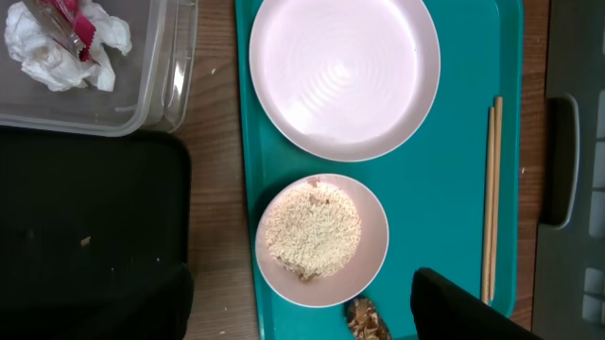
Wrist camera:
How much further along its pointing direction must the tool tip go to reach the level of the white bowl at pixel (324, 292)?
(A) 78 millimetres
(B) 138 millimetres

(B)

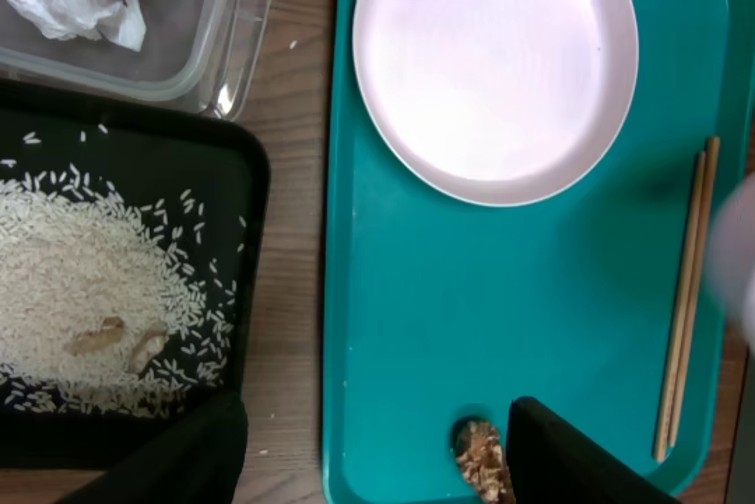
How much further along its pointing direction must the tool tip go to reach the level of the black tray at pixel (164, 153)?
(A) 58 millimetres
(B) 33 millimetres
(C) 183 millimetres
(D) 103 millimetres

(C)

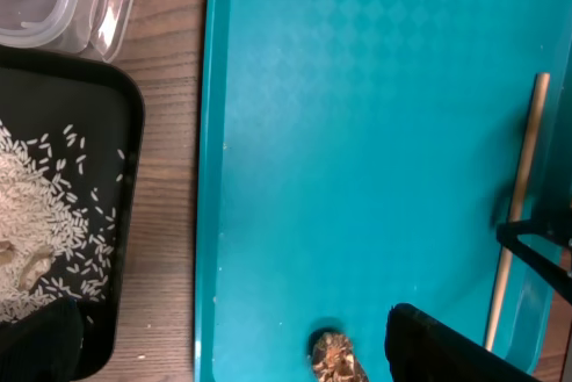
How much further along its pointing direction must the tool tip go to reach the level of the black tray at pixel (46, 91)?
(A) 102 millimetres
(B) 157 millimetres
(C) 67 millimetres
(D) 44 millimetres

(B)

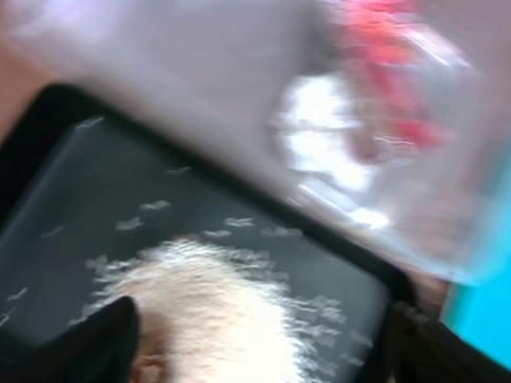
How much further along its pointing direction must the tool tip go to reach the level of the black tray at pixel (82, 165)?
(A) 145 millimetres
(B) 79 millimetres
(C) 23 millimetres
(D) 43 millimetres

(A)

